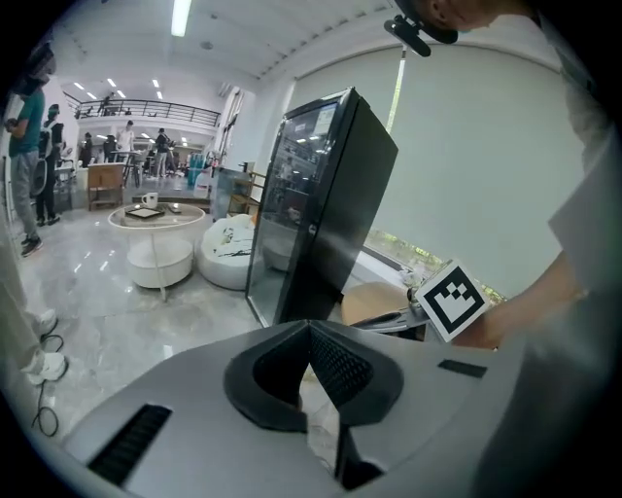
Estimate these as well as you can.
[request] How far apart, point to point, are the tall black cabinet at <321, 209> and the spot at <238, 160>? Measure in cm. Return JSON.
[reply] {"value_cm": 312.7}
[request] Is the camera closer to the spot at <229, 165> than to the tall black cabinet at <321, 209>? Return JSON.
[reply] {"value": false}
[request] Which of these two is further from the camera: the spot at <224, 231>, the spot at <236, 184>? Return JSON.
[reply] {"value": "spot at <236, 184>"}
